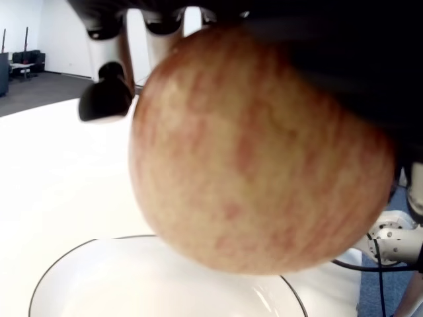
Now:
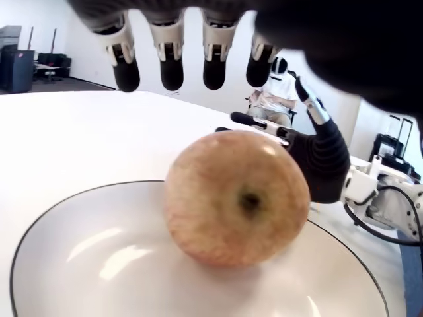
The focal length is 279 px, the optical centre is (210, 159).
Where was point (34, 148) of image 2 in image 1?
[12, 195]
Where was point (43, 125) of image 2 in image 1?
[17, 162]
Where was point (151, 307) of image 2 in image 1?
out of view
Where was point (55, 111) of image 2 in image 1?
[27, 139]
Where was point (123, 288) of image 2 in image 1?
out of view
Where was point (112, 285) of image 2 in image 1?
out of view
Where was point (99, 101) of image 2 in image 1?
[69, 116]
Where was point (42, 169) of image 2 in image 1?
[23, 222]
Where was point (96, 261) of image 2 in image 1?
out of view
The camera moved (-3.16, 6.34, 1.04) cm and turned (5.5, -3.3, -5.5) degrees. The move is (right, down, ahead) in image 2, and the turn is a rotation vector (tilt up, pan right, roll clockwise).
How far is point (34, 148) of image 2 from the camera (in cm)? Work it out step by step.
Match in image 1: (12, 195)
Lens distortion: too large to triangulate
Depth by eye ≈ 27.5 cm
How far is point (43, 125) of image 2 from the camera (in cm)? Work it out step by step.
Match in image 1: (17, 162)
Lens distortion: too large to triangulate
Depth by eye ≈ 36.0 cm
